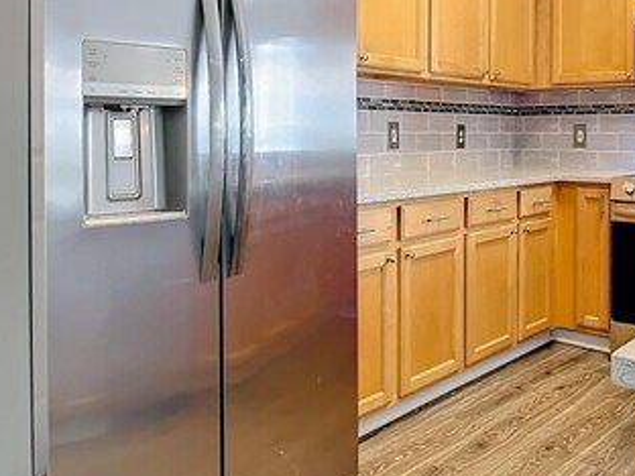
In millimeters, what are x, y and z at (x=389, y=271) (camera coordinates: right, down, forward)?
(277, 120, 2684)

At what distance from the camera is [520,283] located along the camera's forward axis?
3.44 metres

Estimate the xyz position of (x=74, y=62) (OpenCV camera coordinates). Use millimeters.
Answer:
(-519, -380, 1515)

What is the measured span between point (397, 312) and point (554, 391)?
0.91 meters

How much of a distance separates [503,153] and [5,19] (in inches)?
127

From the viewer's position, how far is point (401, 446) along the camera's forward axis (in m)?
2.67

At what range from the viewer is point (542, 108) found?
13.9 ft

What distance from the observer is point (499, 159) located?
421 centimetres

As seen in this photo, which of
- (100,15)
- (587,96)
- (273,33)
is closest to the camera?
(100,15)

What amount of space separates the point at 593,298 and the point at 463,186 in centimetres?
110

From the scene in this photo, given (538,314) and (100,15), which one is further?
(538,314)

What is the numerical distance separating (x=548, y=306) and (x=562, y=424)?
1.00 metres

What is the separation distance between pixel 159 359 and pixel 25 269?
1.19 feet

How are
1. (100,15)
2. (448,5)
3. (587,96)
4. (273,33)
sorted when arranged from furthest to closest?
(587,96), (448,5), (273,33), (100,15)

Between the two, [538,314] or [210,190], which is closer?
[210,190]

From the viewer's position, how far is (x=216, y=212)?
5.72ft

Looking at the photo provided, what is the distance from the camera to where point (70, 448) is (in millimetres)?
1606

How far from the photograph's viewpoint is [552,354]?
3.66m

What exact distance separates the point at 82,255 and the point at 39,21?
0.50 metres

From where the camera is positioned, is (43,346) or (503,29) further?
(503,29)

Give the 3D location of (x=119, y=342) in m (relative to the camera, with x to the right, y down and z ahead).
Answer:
(-0.44, 0.23, 1.65)

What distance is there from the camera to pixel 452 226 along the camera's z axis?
298cm

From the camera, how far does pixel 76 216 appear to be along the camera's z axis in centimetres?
156
